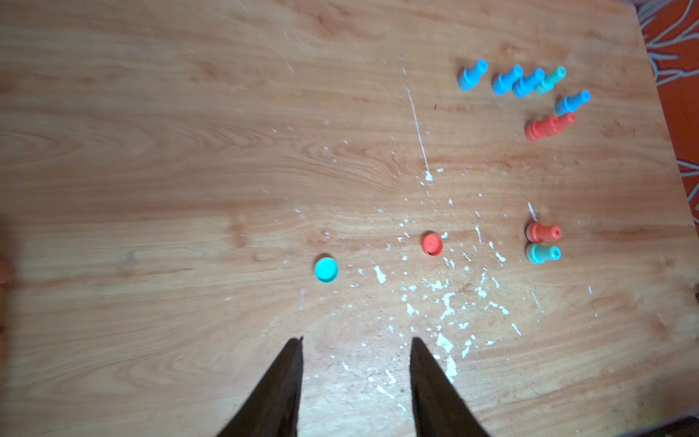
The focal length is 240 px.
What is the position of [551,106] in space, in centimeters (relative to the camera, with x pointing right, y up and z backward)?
(33.5, 16.6, -41.3)

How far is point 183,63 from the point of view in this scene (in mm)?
280

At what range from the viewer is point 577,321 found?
351 mm

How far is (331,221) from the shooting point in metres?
0.291

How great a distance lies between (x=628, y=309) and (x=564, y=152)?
0.814ft

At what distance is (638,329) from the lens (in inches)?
14.81

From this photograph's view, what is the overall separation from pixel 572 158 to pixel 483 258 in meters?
0.244

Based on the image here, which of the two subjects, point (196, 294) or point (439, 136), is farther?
point (439, 136)

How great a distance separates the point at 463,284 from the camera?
31.8cm

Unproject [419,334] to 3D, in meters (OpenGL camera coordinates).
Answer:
(0.080, -0.137, -0.292)

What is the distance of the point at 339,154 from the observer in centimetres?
30.7

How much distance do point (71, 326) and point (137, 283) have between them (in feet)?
0.185

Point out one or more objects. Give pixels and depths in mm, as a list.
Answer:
- teal cap [326,270]: 275 mm
- red cap [431,244]: 314 mm

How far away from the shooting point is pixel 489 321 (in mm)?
317

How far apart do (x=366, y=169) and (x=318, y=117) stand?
86 mm

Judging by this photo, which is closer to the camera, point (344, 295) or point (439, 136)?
point (344, 295)

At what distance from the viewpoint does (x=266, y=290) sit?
26.1 centimetres

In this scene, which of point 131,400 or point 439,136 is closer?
point 131,400
